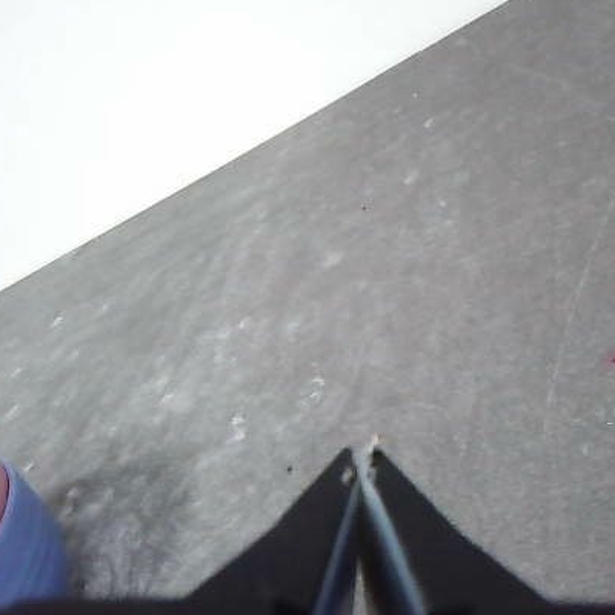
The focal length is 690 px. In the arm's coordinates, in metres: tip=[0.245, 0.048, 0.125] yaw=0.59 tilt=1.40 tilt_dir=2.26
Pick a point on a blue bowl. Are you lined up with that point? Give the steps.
Blue bowl: pixel (19, 555)
Spot straight below the gripper: below the image
Error right in the image ~ -0.190 m
Error up in the image ~ 0.095 m
Image right, in the arm's axes = (cos(yaw), sin(yaw)) = (cos(0.59), sin(0.59)) = (0.831, 0.556)
Image up, in the arm's axes = (-sin(yaw), cos(yaw)) = (-0.556, 0.831)
Move = error right * image right + error up * image up = -0.190 * (0.831, 0.556) + 0.095 * (-0.556, 0.831) = (-0.211, -0.027) m
Goal = tip + move = (0.245, 0.048) + (-0.211, -0.027) = (0.034, 0.021) m
Length of the move = sqrt((-0.211)**2 + (-0.027)**2) = 0.213 m
Lined up (within 0.02 m)? 0.213 >= 0.02, so no
